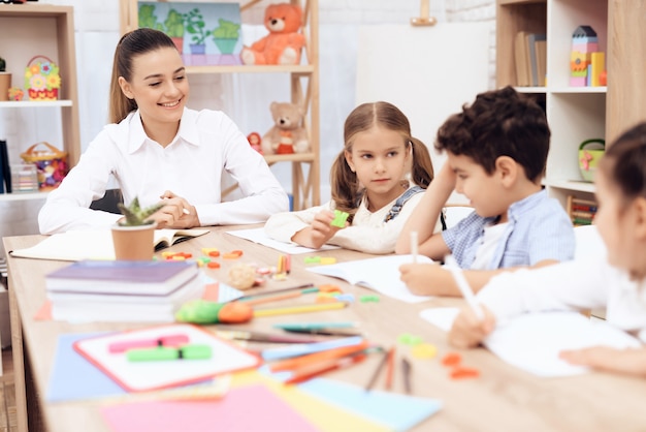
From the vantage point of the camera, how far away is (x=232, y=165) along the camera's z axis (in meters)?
2.52

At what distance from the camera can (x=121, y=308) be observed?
46.3 inches

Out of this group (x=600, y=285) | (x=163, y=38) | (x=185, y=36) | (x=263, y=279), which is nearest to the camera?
(x=600, y=285)

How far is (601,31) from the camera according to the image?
3.41 metres

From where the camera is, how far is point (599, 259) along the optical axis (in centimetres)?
106

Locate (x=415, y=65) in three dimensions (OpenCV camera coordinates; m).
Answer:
(0.42, -0.68, 3.53)

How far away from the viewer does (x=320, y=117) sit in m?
4.12

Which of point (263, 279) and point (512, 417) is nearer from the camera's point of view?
point (512, 417)

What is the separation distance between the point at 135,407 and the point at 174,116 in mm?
1630

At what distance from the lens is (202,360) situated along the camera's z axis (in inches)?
38.1

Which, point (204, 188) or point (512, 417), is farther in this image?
point (204, 188)

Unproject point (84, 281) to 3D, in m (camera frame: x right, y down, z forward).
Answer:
(-0.36, 0.10, 1.18)

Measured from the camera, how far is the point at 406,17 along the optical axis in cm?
414

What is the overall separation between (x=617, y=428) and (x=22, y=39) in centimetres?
336

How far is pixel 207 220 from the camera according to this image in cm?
210

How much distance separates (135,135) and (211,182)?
27 cm

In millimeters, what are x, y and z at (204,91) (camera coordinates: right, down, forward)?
(-572, -602, 3785)

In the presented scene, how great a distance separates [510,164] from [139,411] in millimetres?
772

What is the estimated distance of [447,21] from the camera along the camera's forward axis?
4312 millimetres

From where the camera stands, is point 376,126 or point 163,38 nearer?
point 376,126

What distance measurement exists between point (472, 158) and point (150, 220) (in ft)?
1.97

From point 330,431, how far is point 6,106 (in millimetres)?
3000

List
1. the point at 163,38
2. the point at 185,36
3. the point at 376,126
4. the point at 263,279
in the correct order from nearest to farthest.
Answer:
1. the point at 263,279
2. the point at 376,126
3. the point at 163,38
4. the point at 185,36
